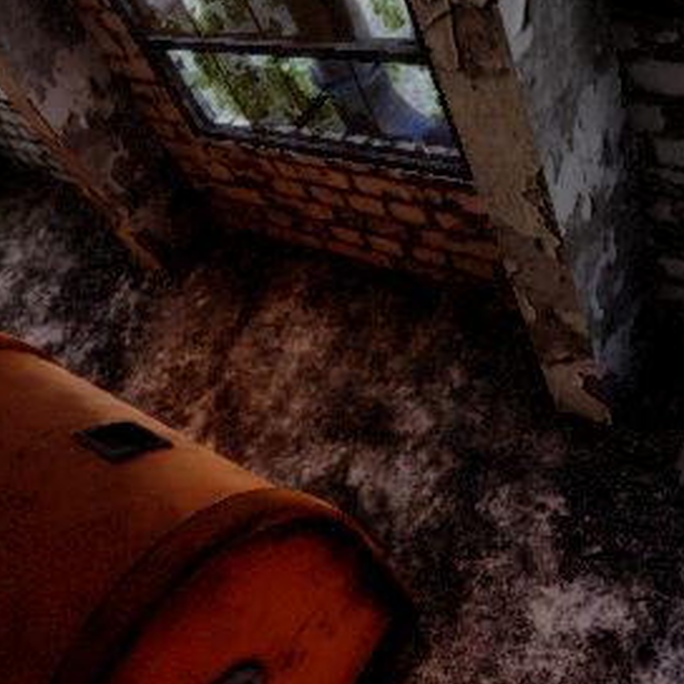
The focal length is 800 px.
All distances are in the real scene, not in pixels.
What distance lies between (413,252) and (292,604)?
3.20m

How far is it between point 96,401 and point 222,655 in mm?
1788

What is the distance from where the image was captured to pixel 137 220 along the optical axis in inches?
297

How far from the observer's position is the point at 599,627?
4.82 metres

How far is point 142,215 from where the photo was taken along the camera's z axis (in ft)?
24.9

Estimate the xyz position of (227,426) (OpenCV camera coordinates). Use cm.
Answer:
(-98, 68, 678)

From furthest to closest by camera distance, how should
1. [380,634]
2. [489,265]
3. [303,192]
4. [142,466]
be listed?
[303,192] > [489,265] > [380,634] > [142,466]

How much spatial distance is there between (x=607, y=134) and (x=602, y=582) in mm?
2580

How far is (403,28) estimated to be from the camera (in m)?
10.2

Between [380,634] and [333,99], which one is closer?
[380,634]

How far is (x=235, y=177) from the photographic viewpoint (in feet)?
23.9

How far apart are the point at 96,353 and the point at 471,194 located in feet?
14.1

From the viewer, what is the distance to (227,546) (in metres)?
3.61

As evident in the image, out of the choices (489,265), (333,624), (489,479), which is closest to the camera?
(333,624)

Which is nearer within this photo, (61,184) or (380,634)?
(380,634)

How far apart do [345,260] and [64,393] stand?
3.16 meters

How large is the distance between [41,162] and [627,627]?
28.0 ft

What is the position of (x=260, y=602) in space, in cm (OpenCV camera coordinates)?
(-42, 126, 408)

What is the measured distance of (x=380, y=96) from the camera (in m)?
7.08

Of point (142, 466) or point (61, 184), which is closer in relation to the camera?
point (142, 466)

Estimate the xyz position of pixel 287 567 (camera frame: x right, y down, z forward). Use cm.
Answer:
(-29, 112, 418)

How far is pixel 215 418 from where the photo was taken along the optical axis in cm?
688

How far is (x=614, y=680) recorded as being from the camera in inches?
184
